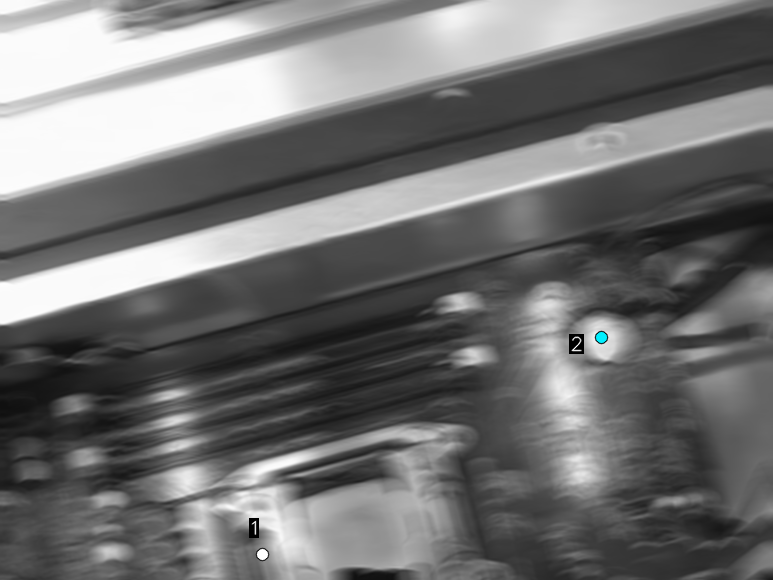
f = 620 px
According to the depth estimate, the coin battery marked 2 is 24 centimetres from the camera.
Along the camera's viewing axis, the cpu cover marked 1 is 24 centimetres out.
